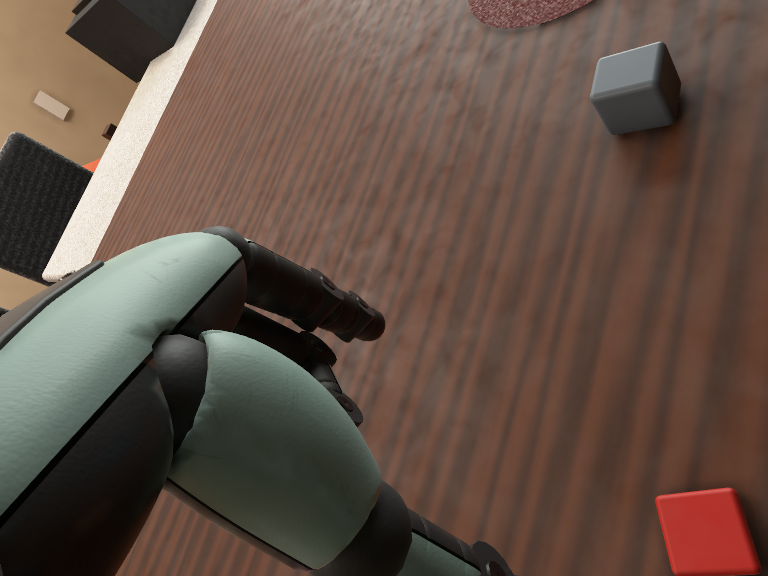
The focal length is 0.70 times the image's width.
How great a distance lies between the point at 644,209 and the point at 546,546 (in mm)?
294

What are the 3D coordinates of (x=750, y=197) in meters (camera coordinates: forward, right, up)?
(0.427, 0.287, 0.071)

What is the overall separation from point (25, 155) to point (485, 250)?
203.4cm

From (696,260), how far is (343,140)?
565mm

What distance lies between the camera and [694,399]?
394 mm

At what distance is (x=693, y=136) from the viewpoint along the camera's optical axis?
1.571 feet

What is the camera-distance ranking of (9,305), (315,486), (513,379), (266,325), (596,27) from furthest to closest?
(9,305) → (596,27) → (513,379) → (266,325) → (315,486)

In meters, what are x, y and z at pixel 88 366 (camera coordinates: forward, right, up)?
(0.064, -0.035, -0.009)

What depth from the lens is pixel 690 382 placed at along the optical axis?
0.401 m

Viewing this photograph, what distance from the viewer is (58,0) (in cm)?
387.4

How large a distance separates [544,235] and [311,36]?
0.786 meters

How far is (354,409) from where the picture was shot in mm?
137

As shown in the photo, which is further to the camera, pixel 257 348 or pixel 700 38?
pixel 700 38

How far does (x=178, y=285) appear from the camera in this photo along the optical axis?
8.7cm

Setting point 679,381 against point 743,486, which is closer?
point 743,486

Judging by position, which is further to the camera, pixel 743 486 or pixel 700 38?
pixel 700 38

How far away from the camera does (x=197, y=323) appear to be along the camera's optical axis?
0.281 feet

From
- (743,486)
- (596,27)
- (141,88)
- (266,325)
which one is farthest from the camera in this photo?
(141,88)

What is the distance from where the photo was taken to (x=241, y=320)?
0.134 m

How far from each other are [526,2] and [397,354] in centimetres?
48.2

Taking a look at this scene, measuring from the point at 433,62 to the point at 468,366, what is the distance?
47.4 centimetres

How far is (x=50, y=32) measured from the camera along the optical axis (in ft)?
12.595

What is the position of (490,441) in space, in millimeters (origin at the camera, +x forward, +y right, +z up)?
(484, 95, -136)
